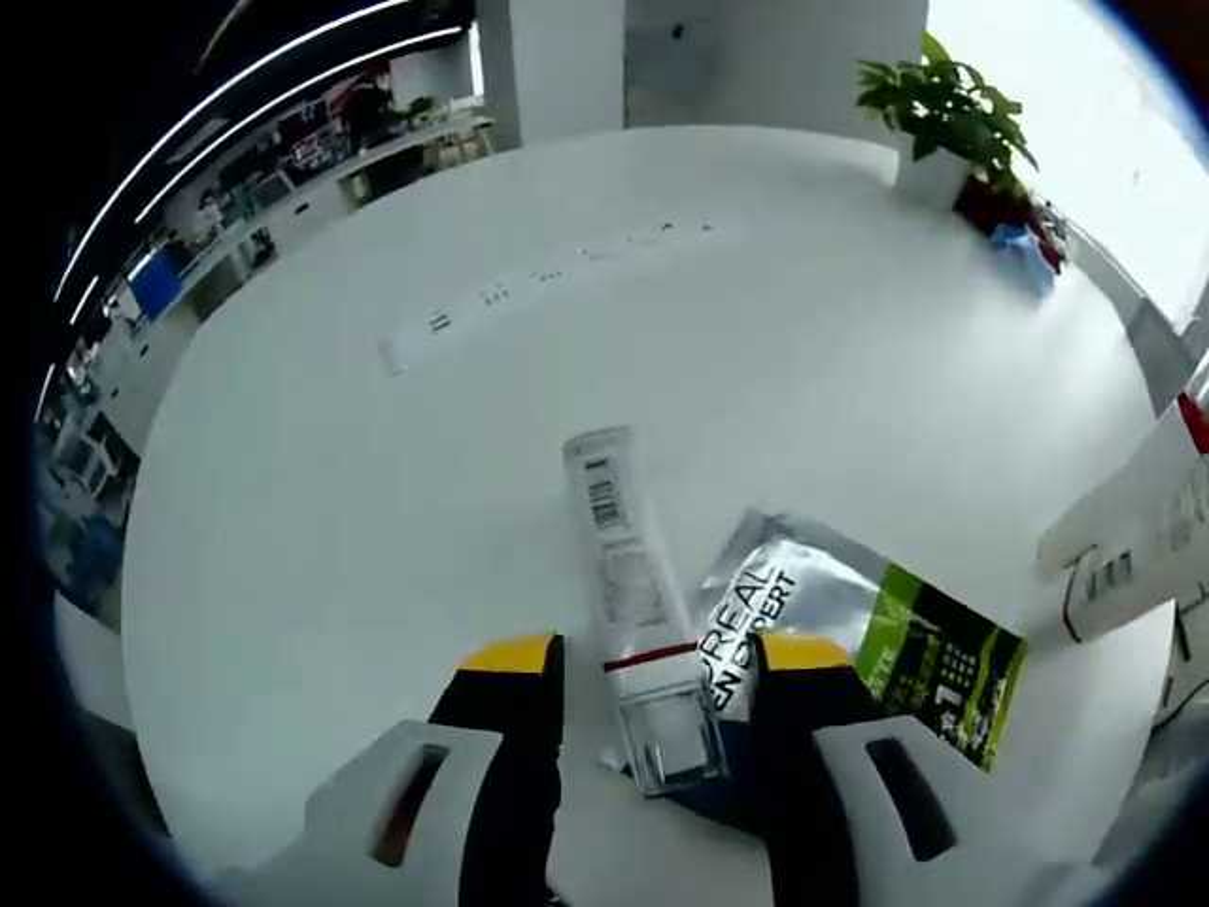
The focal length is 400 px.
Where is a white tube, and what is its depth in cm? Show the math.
Location: (639, 615)
Endpoints: (593, 622), (681, 599)
Apparent size = √((681 − 593)² + (622 − 599)²) = 91 px
True size ≈ 2.6 cm
Depth = focal length × true size ÷ apparent size = 400 × 2.6 ÷ 91 = 11.4 cm
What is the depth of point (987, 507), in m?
0.153
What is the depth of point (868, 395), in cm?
19.2
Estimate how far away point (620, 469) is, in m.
0.132
